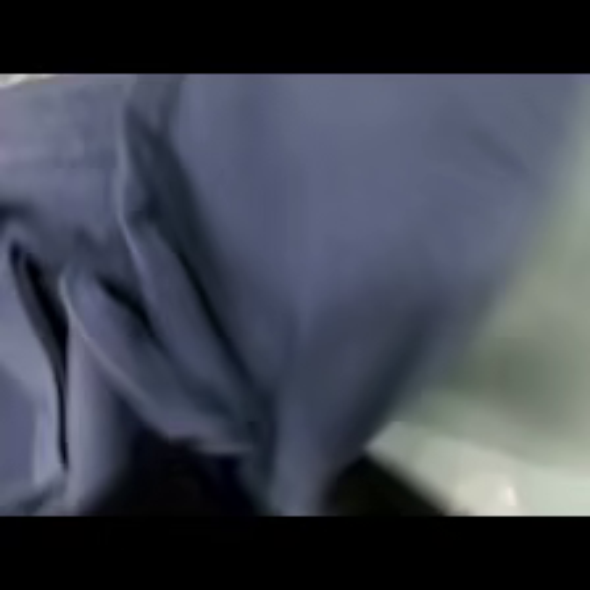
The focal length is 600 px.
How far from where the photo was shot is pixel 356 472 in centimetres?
15.6

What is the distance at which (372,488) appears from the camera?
14.5cm

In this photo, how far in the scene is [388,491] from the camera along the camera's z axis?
0.143 metres
